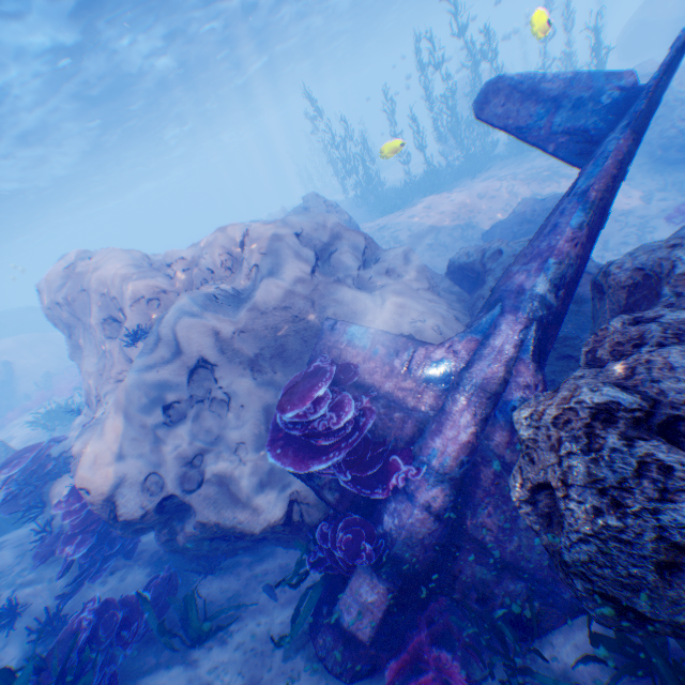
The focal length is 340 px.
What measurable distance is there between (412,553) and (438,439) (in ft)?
4.83

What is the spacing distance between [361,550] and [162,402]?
439 centimetres

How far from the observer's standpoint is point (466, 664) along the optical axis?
418 centimetres

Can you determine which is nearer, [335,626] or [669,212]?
[335,626]

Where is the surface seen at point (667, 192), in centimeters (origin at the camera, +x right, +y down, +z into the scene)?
(1176, -544, 1240)

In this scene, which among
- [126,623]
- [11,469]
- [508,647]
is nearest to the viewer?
[508,647]

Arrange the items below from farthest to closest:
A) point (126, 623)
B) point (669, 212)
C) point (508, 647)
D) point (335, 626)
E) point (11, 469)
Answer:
point (669, 212), point (11, 469), point (126, 623), point (335, 626), point (508, 647)

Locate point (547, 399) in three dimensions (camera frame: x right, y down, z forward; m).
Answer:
(1.83, 0.51, 3.05)

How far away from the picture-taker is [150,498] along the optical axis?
228 inches

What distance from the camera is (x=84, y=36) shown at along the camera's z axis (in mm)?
14125

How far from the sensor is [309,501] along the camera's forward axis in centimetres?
542

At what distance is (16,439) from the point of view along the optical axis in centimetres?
1623

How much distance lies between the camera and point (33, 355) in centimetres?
2491

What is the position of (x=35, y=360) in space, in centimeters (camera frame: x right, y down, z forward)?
(-2223, 128, 2483)

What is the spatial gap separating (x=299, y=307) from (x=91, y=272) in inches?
278

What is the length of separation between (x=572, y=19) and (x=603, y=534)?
78.5 ft

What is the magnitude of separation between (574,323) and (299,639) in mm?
6338

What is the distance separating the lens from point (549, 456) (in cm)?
273

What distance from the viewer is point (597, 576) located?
7.29 feet

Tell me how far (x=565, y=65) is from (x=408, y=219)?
12.4 m

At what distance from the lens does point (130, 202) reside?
62531mm

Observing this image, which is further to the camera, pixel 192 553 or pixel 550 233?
pixel 192 553
